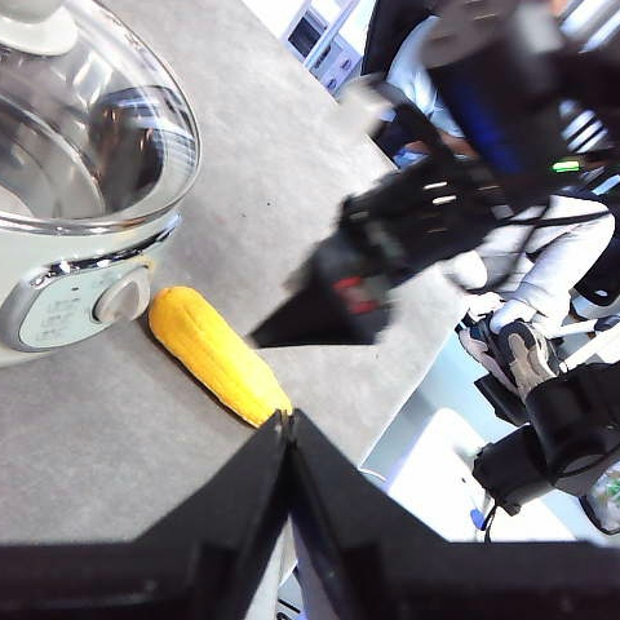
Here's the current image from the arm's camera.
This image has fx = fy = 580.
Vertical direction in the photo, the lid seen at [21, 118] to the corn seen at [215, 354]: down.
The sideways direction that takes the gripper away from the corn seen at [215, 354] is right.
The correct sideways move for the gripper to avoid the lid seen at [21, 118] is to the right.
